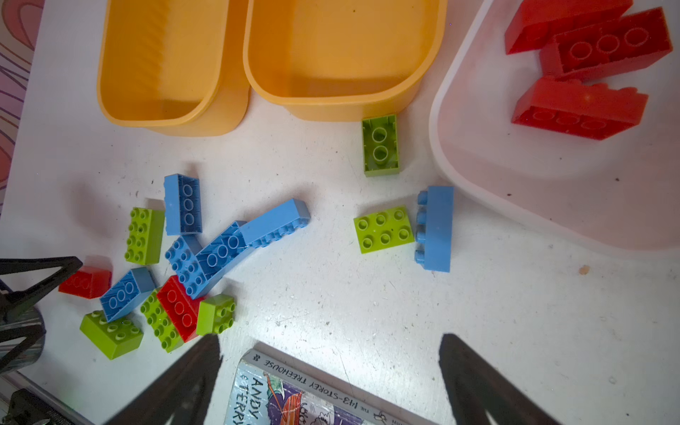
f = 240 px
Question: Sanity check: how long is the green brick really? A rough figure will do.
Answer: Roughly 5 centimeters at its longest.

